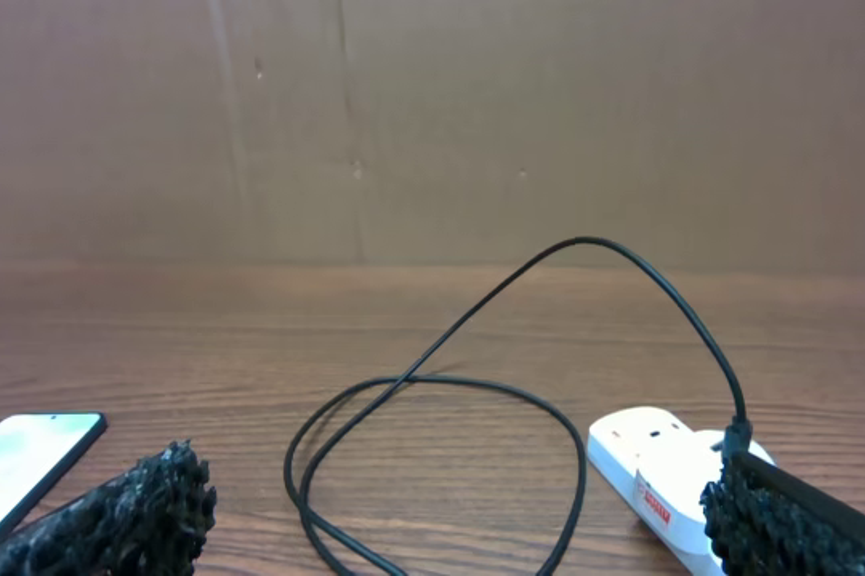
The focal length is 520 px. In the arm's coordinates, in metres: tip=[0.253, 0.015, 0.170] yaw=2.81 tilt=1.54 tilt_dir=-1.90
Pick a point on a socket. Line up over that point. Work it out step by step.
Socket: at (665, 482)
Where the gripper would land: below the picture
Error right in the picture ≈ 0.098 m
Error up in the picture ≈ 0.121 m
Picture right, in the arm's axes = (cos(yaw), sin(yaw)) = (cos(2.81), sin(2.81)) = (-0.946, 0.326)
Picture up, in the arm's axes = (-sin(yaw), cos(yaw)) = (-0.326, -0.946)
Move = error right × picture right + error up × picture up = 0.098 × (-0.946, 0.326) + 0.121 × (-0.326, -0.946) = (-0.132, -0.083) m
Goal = tip + move = (0.253, 0.015) + (-0.132, -0.083) = (0.121, -0.068) m
Length of the move = √((-0.132)² + (-0.083)²) = 0.156 m
Lined up before the move (within 0.02 m)? 0.156 ≥ 0.02, so no
